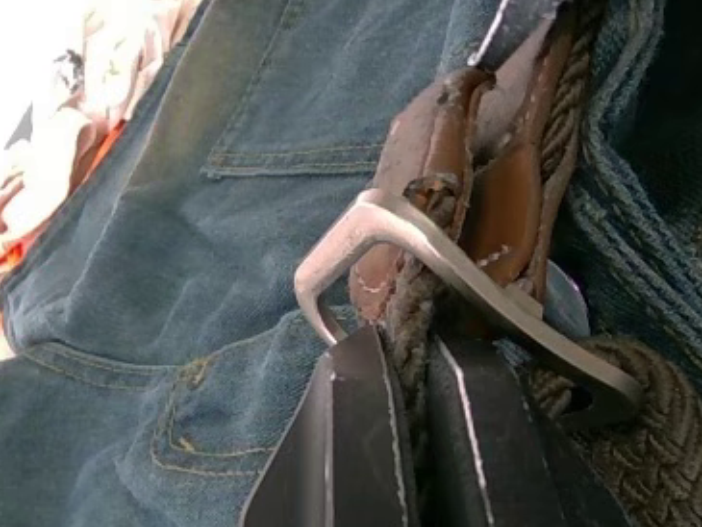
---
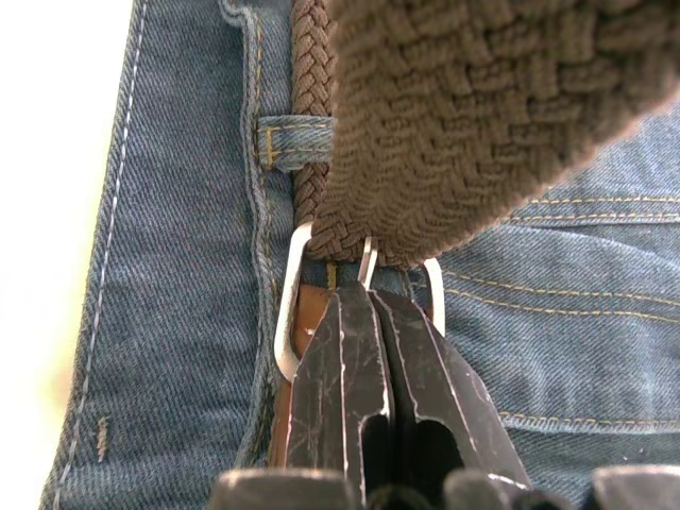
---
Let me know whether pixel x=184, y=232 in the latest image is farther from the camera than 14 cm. No.
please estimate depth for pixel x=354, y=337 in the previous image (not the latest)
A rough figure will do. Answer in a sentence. Pixel x=354, y=337 in the previous image (not the latest) is at a depth of 9 cm.
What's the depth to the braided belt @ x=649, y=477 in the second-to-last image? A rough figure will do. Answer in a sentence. The braided belt @ x=649, y=477 in the second-to-last image sits 8 cm from the camera.
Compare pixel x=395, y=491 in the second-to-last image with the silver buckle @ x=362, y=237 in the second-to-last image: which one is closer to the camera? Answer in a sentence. Between pixel x=395, y=491 in the second-to-last image and the silver buckle @ x=362, y=237 in the second-to-last image, the one that comes first in depth is pixel x=395, y=491 in the second-to-last image.
